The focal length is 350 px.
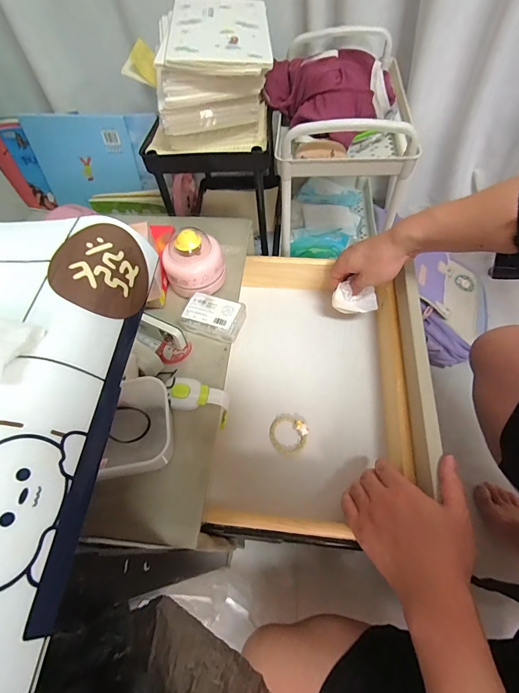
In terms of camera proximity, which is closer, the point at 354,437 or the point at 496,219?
the point at 496,219

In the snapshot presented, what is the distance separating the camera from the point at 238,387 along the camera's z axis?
573 mm

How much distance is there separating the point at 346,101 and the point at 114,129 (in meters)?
0.455

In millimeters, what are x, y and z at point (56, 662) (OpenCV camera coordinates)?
(-96, 149, 163)

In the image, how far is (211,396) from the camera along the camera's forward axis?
41.5cm

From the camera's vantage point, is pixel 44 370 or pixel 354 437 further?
pixel 354 437

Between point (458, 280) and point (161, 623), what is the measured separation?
1024 mm

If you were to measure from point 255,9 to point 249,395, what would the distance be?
59.5 cm

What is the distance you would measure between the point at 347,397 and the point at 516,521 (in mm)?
505

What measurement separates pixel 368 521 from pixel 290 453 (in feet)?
0.516

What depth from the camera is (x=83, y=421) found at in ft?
0.435

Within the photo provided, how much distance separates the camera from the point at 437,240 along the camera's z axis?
1.384ft

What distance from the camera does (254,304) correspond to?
2.171 ft

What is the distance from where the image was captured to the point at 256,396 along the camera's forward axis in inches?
22.03

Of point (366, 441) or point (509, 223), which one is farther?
point (366, 441)

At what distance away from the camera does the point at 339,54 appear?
1.885ft

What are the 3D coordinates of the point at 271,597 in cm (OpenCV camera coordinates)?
(3.1, 61.9, 85.7)

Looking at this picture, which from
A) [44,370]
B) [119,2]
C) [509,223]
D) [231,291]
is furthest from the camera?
[119,2]

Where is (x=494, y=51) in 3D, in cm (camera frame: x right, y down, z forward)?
(48.3, -60.5, 71.2)

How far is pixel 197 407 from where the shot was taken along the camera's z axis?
411 millimetres

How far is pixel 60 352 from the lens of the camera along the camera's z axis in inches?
5.29

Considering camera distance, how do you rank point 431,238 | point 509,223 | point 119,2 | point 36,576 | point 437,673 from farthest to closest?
point 119,2 → point 431,238 → point 509,223 → point 437,673 → point 36,576

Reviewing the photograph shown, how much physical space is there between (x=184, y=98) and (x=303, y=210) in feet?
1.214
